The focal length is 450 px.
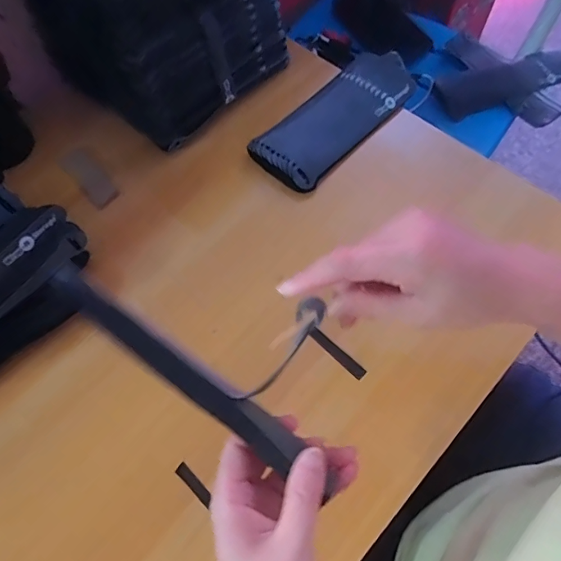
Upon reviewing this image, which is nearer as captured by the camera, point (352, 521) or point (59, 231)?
point (352, 521)

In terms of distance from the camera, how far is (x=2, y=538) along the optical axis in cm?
36.4

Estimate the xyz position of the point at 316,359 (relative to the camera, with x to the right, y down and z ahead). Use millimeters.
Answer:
(32, 72, 408)

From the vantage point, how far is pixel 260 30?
53.9 centimetres

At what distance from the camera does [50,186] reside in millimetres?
516

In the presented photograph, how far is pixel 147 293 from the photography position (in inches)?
18.58

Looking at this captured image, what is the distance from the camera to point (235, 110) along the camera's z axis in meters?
0.545

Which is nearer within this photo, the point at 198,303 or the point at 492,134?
the point at 198,303

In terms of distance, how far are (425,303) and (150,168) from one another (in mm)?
367

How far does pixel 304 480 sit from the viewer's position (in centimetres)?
24.8

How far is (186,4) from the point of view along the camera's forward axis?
454 mm

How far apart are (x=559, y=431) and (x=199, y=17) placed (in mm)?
560

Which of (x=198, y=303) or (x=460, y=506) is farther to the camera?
(x=198, y=303)

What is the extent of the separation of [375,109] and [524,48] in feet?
1.637

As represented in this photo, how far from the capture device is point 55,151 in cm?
54.9

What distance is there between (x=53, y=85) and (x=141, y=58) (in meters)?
0.225

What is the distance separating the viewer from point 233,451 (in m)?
0.272

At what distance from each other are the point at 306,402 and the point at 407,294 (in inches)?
7.07

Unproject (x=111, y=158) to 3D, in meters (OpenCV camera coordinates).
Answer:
(-0.198, -0.142, 0.525)

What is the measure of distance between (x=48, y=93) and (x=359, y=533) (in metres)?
0.636

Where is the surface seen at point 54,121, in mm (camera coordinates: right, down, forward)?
(-293, -206, 581)

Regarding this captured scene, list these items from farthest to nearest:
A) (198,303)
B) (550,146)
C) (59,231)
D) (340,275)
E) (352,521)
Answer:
(550,146) → (198,303) → (59,231) → (352,521) → (340,275)

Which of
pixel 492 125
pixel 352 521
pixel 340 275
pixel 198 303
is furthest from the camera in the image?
pixel 492 125
